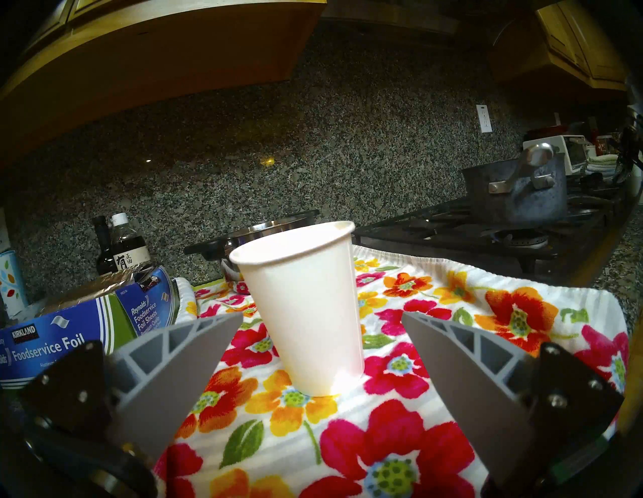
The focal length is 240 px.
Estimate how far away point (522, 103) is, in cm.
95.0
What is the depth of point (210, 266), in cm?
58.9
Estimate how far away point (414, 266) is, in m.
0.345
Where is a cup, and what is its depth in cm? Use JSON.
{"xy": [306, 312], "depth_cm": 13.7}
